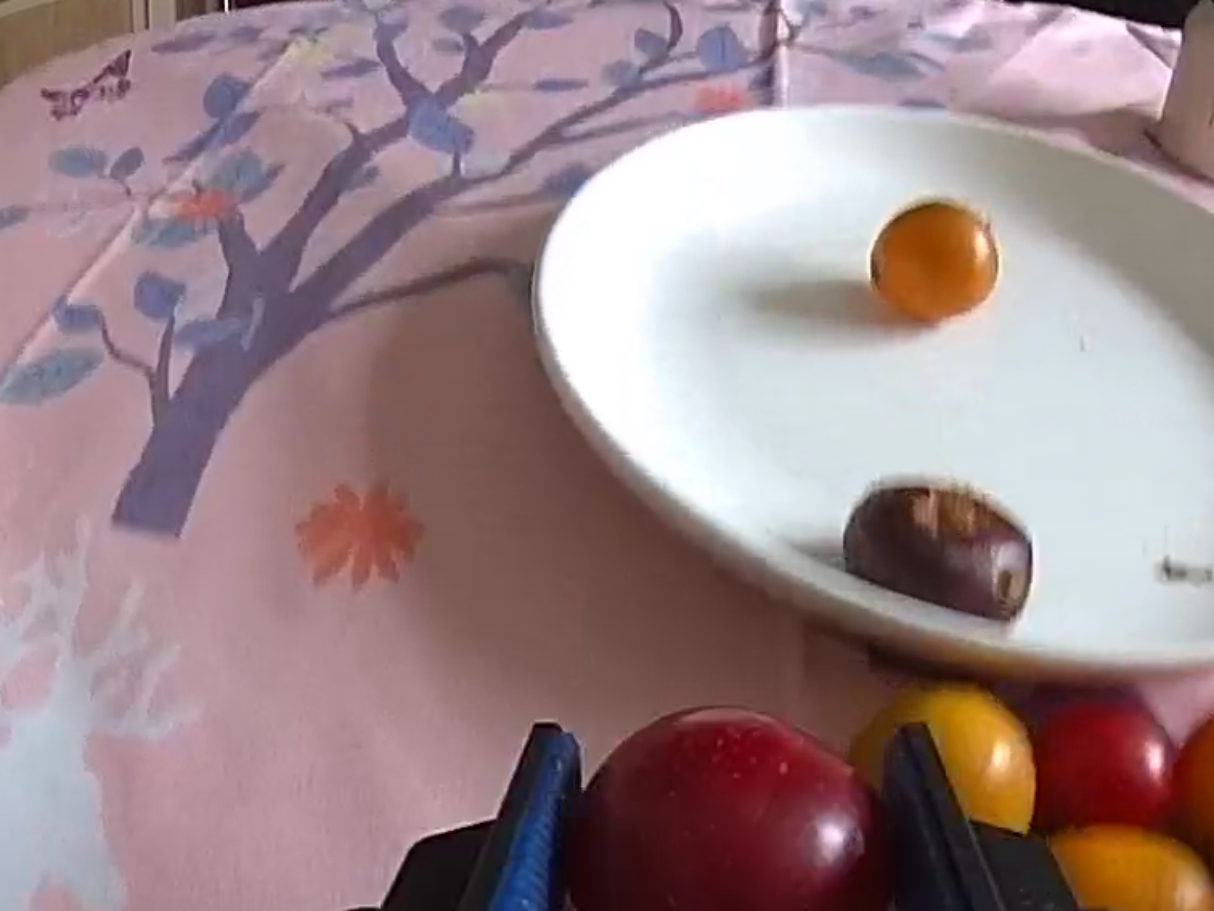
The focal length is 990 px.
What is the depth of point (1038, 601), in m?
0.219
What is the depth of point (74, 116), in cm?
40.3
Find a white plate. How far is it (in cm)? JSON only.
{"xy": [1155, 399], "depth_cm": 28.5}
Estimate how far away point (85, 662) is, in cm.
19.3
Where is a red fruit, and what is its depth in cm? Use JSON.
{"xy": [726, 870], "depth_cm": 9.9}
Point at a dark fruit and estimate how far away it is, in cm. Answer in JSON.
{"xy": [941, 543], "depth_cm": 19.5}
